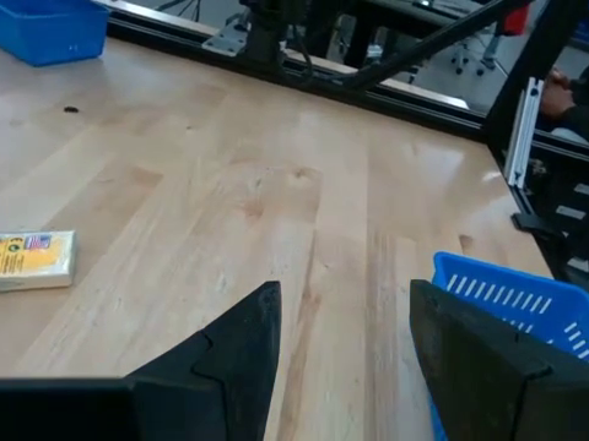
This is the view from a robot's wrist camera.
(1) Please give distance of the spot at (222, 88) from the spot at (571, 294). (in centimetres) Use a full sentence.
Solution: Measured point to point, the spot at (222, 88) and the spot at (571, 294) are 43 centimetres apart.
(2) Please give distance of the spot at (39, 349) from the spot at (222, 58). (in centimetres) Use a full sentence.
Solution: Measured point to point, the spot at (39, 349) and the spot at (222, 58) are 45 centimetres apart.
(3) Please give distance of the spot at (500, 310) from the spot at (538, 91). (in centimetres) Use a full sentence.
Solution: Measured point to point, the spot at (500, 310) and the spot at (538, 91) are 37 centimetres apart.
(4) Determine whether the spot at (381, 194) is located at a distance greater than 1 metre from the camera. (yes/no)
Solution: no
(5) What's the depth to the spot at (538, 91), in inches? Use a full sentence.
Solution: The camera is separated from the spot at (538, 91) by 20 inches.
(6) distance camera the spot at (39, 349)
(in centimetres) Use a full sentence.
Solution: In this image, the depth of the spot at (39, 349) is roughly 21 centimetres.
